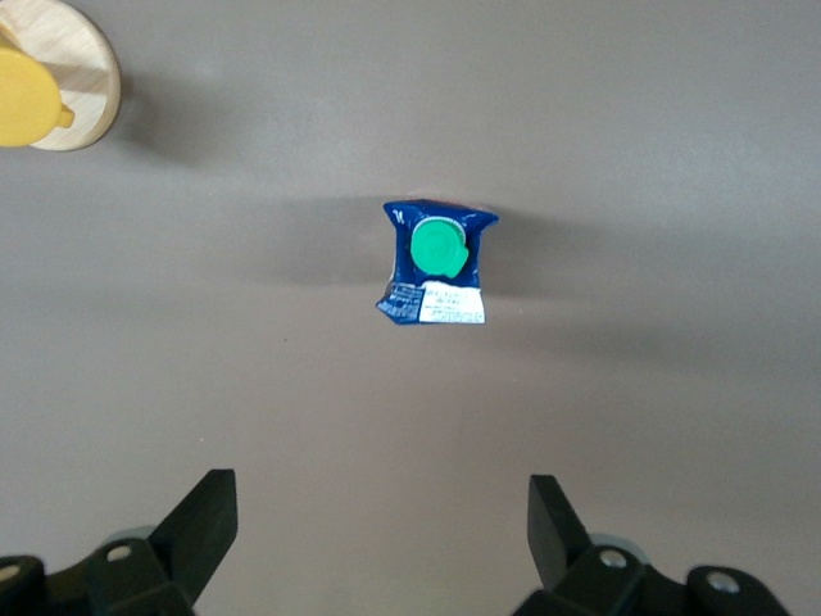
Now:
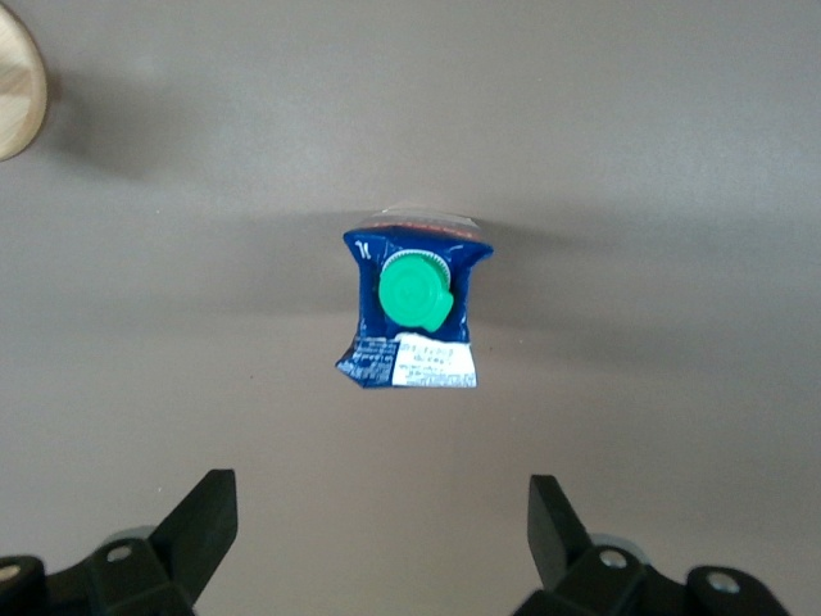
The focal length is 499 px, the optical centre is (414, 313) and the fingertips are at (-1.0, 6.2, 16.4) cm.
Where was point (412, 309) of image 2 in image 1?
[436, 260]
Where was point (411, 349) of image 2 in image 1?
[434, 294]
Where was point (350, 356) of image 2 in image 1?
[388, 297]
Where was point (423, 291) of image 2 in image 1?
[446, 247]
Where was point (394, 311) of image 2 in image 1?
[422, 262]
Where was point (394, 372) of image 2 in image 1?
[421, 312]
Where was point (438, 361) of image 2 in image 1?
[455, 302]
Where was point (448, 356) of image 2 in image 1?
[463, 298]
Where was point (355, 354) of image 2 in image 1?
[392, 296]
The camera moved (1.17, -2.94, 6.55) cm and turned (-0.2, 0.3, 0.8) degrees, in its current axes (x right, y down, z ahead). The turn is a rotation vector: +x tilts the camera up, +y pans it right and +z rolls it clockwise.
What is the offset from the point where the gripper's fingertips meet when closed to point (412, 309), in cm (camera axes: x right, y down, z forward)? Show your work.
Same point in image 1: (436, 260)
Lens distortion: small
With the camera's turn undone = (436, 260) rotated by (0.2, -0.3, -0.8) degrees = (433, 258)
Shift in y = 258 − 309 = -51 px
Pixels from centre = 258 − 313 = -55 px
Depth = (focal length × move down − pixels from centre × move ahead) / shift = (499 × (-2.94) − (-55) × 6.55) / (-51) = (-1467.06 − (-360.25)) / (-51) = -1106.81 / (-51) = 21.7 cm
Right of the camera = (x − centre x) × depth / focal length = (412 − 414) × 21.7 / 499 = -0.1 cm
Down from the camera = (y − centre y) × depth / focal length = (309 − 313) × 21.7 / 499 = -0.2 cm
From the fingertips = (right, down, depth) − fingertips = (-0.1, -0.2, 21.7) − (-1.0, 6.2, 16.4) = (0.9, -6.4, 5.3) cm
If I closed now, would that point be between the fingertips? no
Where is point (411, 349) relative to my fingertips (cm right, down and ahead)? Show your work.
Same point in image 1: (434, 294)
Lens distortion: small
With the camera's turn undone = (434, 294) rotated by (0.2, -0.3, -0.8) degrees = (431, 292)
Shift in y = 292 − 349 = -57 px
Pixels from centre = 292 − 313 = -21 px
Depth = (focal length × move down − pixels from centre × move ahead) / shift = (499 × (-2.94) − (-21) × 6.55) / (-57) = (-1467.06 − (-137.55)) / (-57) = -1329.51 / (-57) = 23.3 cm
Right of the camera = (x − centre x) × depth / focal length = (411 − 414) × 23.3 / 499 = -0.1 cm
Down from the camera = (y − centre y) × depth / focal length = (349 − 313) × 23.3 / 499 = 1.7 cm
From the fingertips = (right, down, depth) − fingertips = (-0.1, 1.7, 23.3) − (-1.0, 6.2, 16.4) = (0.9, -4.5, 6.9) cm
If I closed now, would that point be between the fingertips? no
